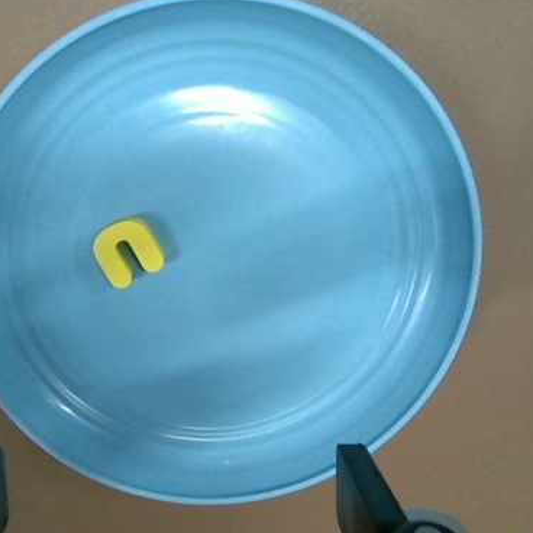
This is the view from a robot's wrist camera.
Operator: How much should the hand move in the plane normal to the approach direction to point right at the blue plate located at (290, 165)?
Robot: Right: 4.3 cm / up: 8.5 cm.
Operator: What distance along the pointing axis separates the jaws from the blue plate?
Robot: 6.5 cm.
